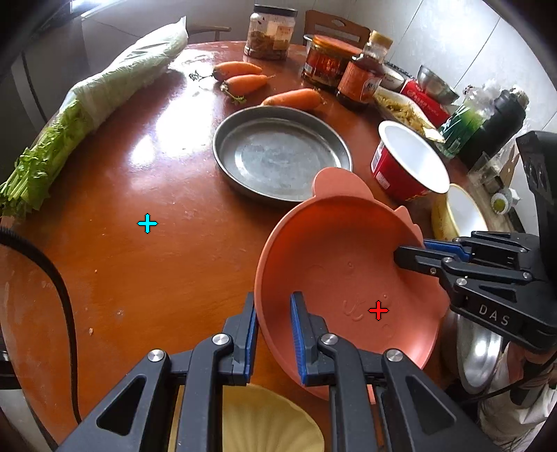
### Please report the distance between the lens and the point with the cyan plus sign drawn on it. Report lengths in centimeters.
15.7

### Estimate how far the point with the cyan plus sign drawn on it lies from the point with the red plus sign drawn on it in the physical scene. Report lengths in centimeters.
20.1

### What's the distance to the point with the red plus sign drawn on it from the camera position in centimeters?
14.5

